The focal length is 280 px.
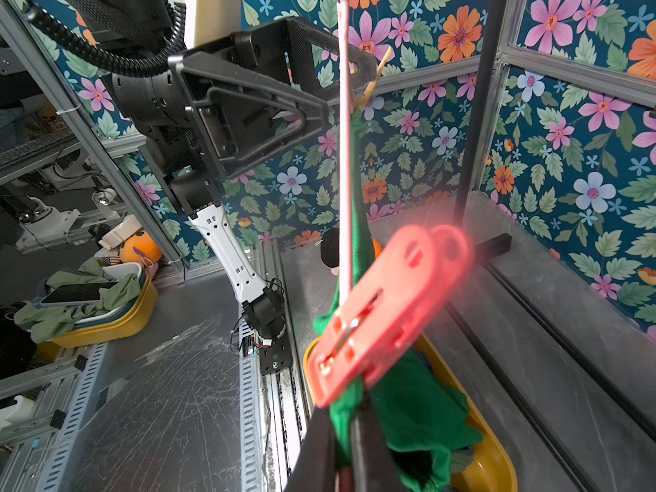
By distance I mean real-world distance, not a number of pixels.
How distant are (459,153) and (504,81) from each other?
22.7 cm

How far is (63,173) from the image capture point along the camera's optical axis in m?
0.84

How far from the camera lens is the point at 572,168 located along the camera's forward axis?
2.085 ft

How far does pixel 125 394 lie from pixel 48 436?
0.492ft

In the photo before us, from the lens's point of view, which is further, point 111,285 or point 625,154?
point 111,285

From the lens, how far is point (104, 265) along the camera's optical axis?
0.82 metres

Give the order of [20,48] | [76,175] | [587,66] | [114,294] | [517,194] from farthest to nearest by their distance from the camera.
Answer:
[76,175]
[517,194]
[114,294]
[587,66]
[20,48]

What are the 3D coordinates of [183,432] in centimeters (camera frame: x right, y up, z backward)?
(-29.4, -35.2, -57.6)

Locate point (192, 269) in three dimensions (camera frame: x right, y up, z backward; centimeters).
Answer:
(-43.4, -6.8, -90.2)

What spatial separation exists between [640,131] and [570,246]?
287 mm

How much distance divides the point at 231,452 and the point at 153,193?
613 millimetres

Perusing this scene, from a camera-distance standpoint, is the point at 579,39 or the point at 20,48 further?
the point at 579,39

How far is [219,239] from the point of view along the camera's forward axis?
544 millimetres

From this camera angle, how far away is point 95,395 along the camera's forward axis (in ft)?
2.17

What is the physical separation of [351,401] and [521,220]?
96.7cm

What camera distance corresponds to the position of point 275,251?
3.000ft

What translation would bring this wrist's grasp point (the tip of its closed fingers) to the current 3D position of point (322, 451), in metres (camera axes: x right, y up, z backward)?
(-0.005, 0.005, 0.032)

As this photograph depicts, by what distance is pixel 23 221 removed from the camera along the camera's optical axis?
1130 mm

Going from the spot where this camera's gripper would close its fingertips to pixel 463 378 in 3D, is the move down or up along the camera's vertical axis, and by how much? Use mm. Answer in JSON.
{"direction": "down", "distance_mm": 206}

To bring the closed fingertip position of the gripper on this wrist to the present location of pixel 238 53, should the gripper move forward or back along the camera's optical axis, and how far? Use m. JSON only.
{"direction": "forward", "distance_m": 0.099}

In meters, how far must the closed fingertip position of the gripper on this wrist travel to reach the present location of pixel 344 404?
0.03

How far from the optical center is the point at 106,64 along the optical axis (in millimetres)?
188

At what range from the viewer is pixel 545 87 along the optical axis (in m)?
0.65

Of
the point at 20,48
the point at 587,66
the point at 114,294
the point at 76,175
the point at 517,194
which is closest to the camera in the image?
the point at 20,48

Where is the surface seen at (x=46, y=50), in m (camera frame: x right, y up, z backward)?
(-0.532, 0.344, -0.528)

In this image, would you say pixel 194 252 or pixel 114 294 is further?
pixel 194 252

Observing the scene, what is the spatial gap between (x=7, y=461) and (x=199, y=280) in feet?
1.60
